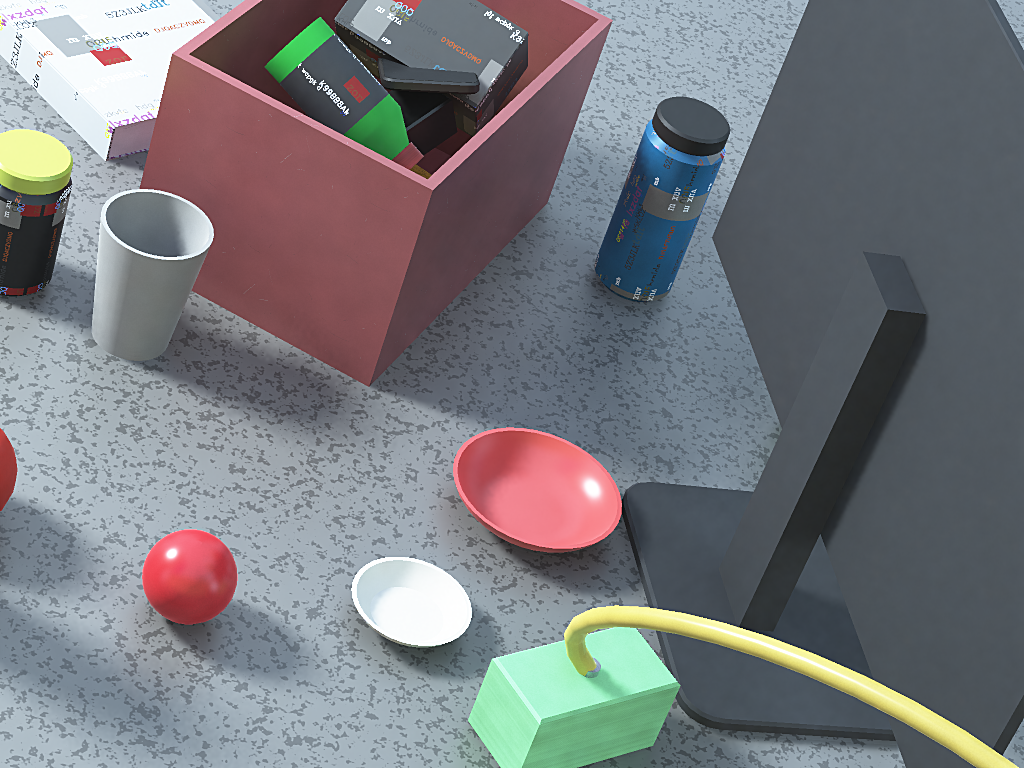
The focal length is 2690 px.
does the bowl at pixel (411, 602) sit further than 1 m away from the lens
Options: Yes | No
Yes
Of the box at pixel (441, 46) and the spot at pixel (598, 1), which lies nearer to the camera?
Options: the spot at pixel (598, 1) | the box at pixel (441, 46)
the box at pixel (441, 46)
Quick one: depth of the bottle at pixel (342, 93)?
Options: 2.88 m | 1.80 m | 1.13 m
1.80 m
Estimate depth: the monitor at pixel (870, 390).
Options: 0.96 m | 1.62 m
1.62 m
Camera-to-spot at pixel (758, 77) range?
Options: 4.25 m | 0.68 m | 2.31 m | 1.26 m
2.31 m
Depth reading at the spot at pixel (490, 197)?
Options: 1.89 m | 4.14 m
1.89 m
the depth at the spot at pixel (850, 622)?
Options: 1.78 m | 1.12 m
1.78 m
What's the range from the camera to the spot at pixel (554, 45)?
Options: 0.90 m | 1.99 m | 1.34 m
1.99 m
